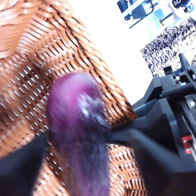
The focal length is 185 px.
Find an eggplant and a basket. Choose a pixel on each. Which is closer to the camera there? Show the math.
Eggplant: at (78, 151), depth ~ 12.5 cm
Basket: at (9, 98), depth ~ 21.7 cm
Depths: 12.5 < 21.7
Answer: eggplant
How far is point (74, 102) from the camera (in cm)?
12.3
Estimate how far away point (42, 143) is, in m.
0.107
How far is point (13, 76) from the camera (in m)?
0.225
